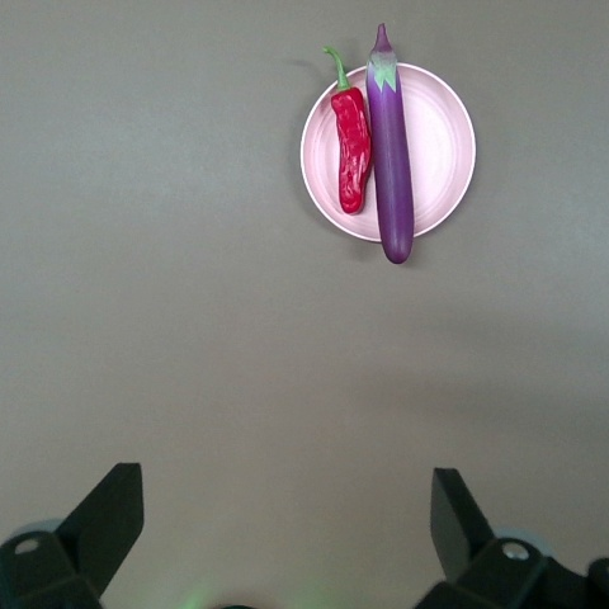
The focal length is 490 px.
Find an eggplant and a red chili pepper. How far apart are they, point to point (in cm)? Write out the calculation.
Eggplant: pixel (388, 136), depth ≈ 52.4 cm
Red chili pepper: pixel (347, 102), depth ≈ 53.2 cm
Difference across the image ≈ 6.0 cm
Depth difference = 53.2 - 52.4 = 0.8 cm
Straight-line distance = sqrt(difference across the image^2 + depth difference^2) = sqrt(6.0^2 + 0.8^2) = 6.1 cm
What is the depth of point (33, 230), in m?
0.61
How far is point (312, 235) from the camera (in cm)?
60.1
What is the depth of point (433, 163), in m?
0.57
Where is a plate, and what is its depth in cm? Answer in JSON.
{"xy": [437, 119], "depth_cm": 56.6}
